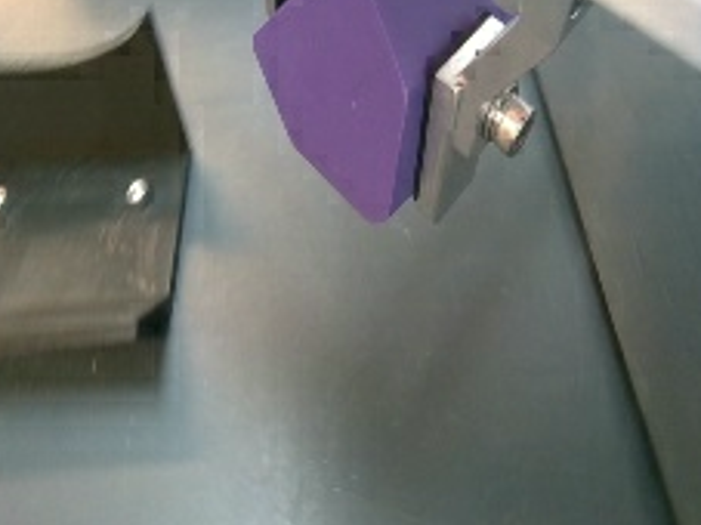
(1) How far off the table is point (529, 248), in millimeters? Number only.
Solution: 0
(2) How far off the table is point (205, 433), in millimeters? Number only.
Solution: 0
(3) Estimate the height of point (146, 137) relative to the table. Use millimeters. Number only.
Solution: 18
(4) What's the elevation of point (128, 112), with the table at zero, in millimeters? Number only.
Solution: 33
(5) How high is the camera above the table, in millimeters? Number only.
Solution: 206
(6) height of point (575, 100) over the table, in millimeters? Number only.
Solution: 19
